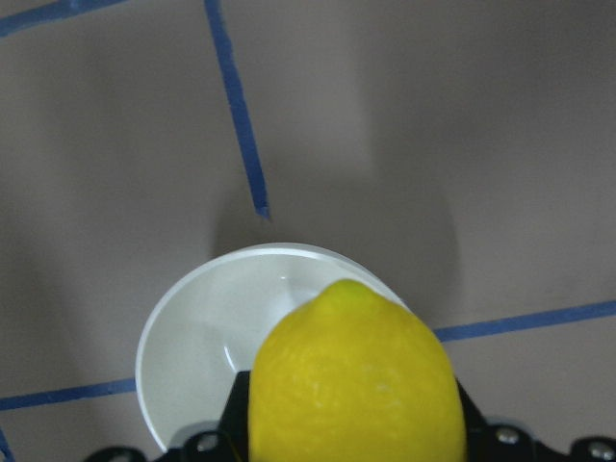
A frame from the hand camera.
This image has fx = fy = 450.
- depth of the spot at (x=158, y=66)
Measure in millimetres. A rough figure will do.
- 259 mm.
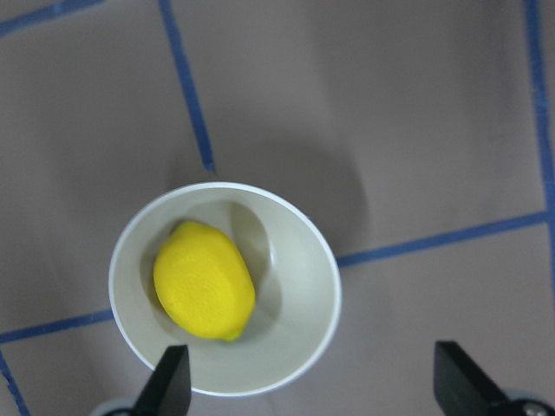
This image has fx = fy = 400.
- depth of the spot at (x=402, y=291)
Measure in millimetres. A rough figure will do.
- 326 mm.
